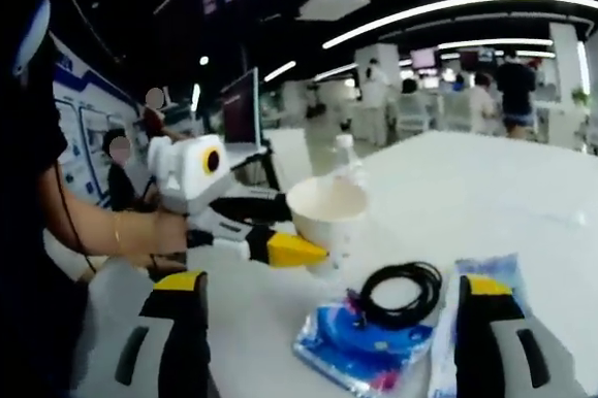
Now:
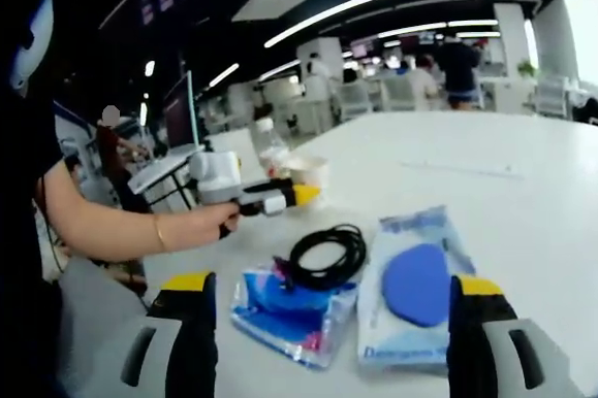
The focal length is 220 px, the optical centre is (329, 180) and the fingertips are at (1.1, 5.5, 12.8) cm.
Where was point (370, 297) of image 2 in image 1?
[442, 342]
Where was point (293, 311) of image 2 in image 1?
[369, 353]
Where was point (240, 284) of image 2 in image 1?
[311, 315]
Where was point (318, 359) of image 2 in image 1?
out of view
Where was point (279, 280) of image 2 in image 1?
[351, 316]
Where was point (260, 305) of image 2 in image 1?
[329, 339]
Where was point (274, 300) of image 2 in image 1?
[346, 337]
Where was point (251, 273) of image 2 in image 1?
[325, 307]
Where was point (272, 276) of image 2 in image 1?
[342, 309]
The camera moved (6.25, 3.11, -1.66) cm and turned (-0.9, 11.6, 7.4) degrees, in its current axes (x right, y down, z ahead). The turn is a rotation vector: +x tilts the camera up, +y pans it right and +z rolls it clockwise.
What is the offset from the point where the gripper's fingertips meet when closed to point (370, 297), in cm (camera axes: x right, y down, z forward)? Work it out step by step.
Match in image 1: (442, 342)
Lens distortion: too large to triangulate
Depth by eye: about 20.0 cm
Right of the camera: about 4.2 cm
Down from the camera: about 12.0 cm
From the fingertips = (right, down, depth) - fingertips = (4.2, 12.0, 20.0) - (1.1, 5.5, 12.8) = (3.1, 6.5, 7.2) cm
Between the fingers? no
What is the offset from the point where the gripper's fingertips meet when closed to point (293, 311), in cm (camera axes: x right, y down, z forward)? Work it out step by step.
Match in image 1: (369, 353)
Lens distortion: too large to triangulate
Depth by eye: about 18.8 cm
Right of the camera: about -3.5 cm
Down from the camera: about 13.1 cm
From the fingertips = (right, down, depth) - fingertips = (-3.5, 13.1, 18.8) - (1.1, 5.5, 12.8) = (-4.6, 7.6, 6.0) cm
Between the fingers? no
